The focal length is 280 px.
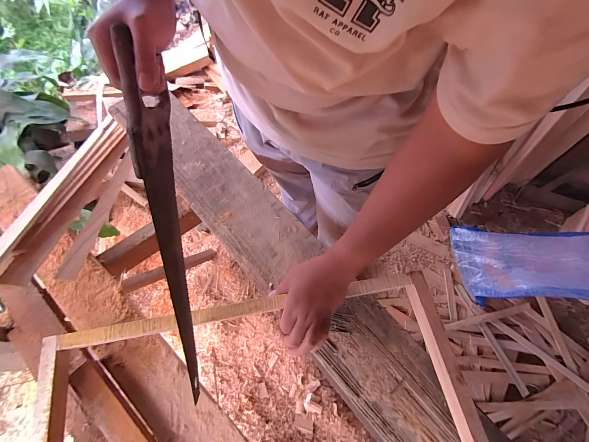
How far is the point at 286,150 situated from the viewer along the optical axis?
0.540 metres

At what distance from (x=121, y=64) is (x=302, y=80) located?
0.686 feet

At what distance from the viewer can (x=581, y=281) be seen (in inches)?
37.68

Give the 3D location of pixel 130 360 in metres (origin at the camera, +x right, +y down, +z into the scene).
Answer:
(-0.289, 0.246, 0.486)

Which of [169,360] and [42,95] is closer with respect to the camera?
[169,360]

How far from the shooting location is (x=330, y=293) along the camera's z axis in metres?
0.436

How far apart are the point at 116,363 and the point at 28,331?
18.0 centimetres

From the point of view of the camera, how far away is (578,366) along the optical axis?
3.289 ft

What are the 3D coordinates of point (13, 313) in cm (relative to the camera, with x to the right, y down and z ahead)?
(-52.8, 17.5, 51.8)

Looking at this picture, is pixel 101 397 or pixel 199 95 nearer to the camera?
pixel 101 397

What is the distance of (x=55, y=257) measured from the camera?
0.558m

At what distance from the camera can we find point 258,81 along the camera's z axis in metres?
0.384

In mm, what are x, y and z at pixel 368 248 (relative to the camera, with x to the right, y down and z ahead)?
(106, 39, 395)

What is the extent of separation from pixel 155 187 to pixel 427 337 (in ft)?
1.571

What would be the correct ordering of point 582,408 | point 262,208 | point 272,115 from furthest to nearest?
point 582,408 → point 262,208 → point 272,115

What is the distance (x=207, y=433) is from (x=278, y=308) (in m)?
0.226

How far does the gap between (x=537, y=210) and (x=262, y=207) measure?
1371 millimetres

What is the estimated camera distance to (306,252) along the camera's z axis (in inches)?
22.26

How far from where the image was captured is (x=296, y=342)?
43.6cm

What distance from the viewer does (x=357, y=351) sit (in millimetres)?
491

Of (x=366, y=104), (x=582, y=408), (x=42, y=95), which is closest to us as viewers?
(x=366, y=104)

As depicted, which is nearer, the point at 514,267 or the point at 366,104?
the point at 366,104

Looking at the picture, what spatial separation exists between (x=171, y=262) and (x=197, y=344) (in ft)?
2.180
